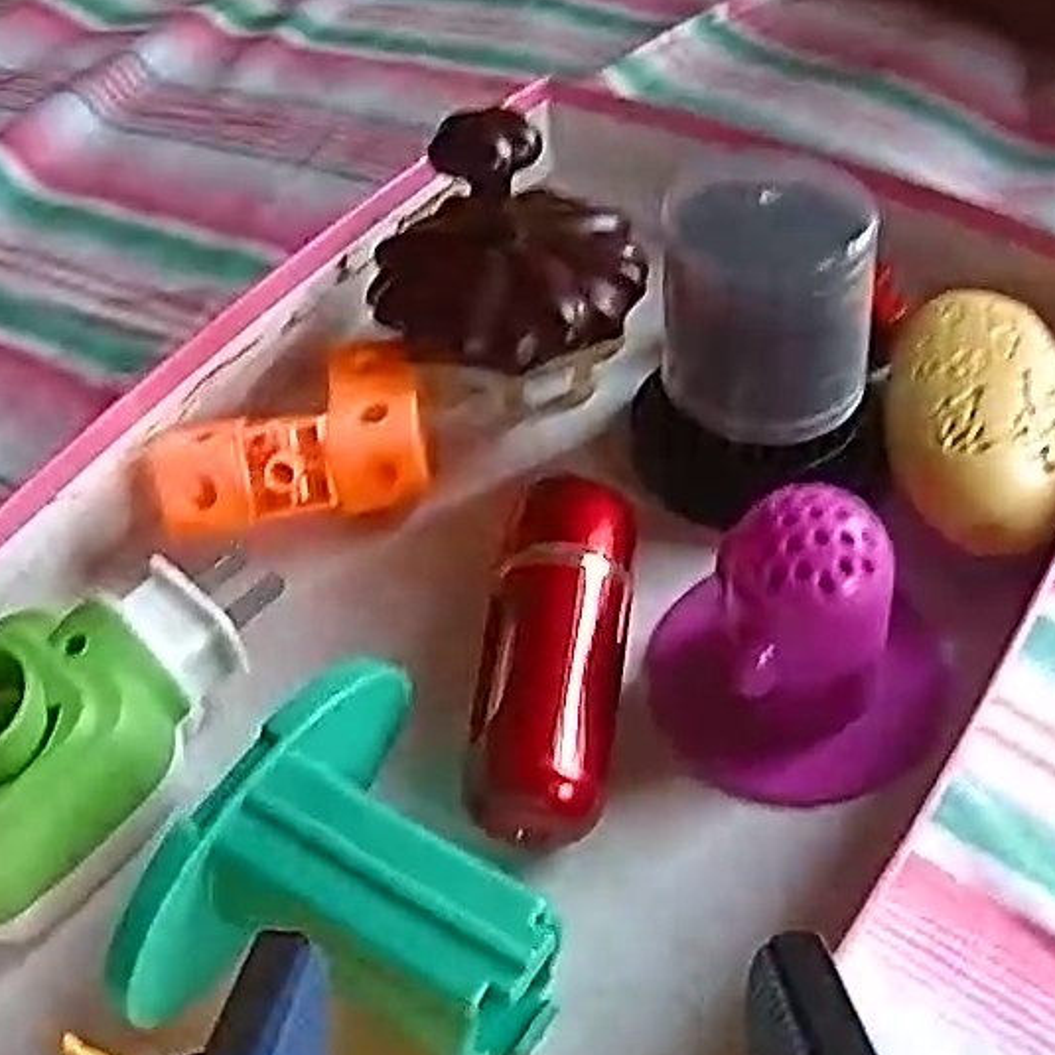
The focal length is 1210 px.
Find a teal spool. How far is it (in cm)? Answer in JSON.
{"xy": [348, 862], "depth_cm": 18.1}
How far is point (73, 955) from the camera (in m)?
0.212
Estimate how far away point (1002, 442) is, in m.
0.227
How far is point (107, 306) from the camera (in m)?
0.344
